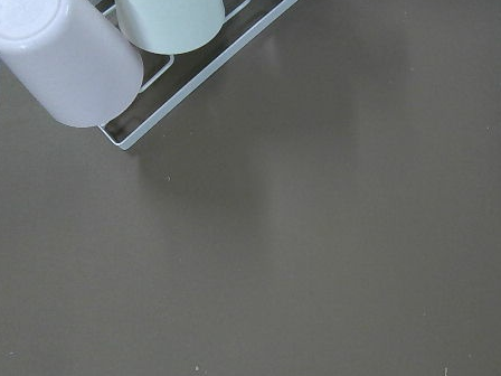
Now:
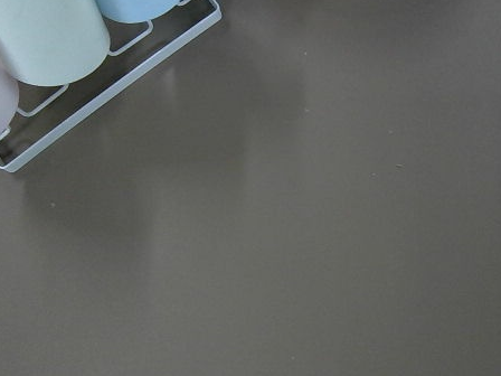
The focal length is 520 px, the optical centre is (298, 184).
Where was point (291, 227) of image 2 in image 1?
[407, 185]
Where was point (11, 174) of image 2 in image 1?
[125, 150]
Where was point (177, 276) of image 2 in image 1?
[297, 240]
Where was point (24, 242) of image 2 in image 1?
[143, 215]
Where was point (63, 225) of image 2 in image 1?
[180, 197]
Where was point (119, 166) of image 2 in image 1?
[229, 136]
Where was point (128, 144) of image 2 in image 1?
[235, 115]
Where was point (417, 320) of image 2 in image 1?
out of view
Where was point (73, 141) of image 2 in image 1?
[181, 115]
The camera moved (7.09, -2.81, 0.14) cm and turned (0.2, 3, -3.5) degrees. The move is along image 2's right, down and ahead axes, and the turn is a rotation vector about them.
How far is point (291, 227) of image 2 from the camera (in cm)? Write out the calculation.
In image 1: (407, 185)
Lens distortion: small
Without the rotation = (407, 185) rotated by (-0.2, -3, 3.5) degrees = (379, 193)
Disparity in x = 379 - 291 = 88 px
Pixels from centre = 379 - 298 = 81 px
Depth = (focal length * move right - pixels from centre * move ahead) / disparity = (520 * 7.09 - 81 * 0.14) / 88 = (3686.8 - 11.34) / 88 = 3675.46 / 88 = 41.8 cm
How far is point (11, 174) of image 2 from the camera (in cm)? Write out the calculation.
In image 1: (125, 150)
Lens distortion: small
Without the rotation = (125, 150) rotated by (-0.2, -3, 3.5) degrees = (97, 140)
Disparity in x = 97 - 11 = 86 px
Pixels from centre = 97 - 298 = -201 px
Depth = (focal length * move right - pixels from centre * move ahead) / disparity = (520 * 7.09 - (-201) * 0.14) / 86 = (3686.8 - (-28.14)) / 86 = 3714.94 / 86 = 43.2 cm
